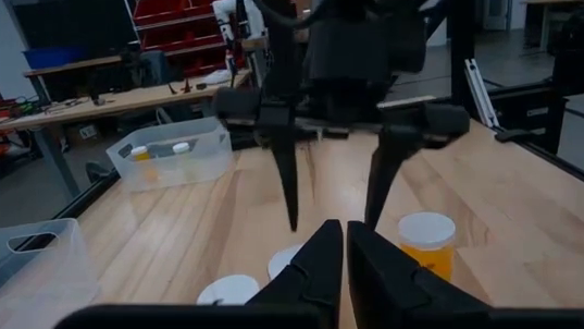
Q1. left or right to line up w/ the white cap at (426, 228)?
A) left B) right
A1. B

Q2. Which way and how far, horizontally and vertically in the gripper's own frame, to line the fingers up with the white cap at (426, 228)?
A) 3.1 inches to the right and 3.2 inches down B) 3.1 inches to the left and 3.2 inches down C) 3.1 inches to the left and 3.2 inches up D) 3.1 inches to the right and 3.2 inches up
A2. A

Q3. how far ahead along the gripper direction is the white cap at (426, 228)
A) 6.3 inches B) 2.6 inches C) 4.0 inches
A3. A

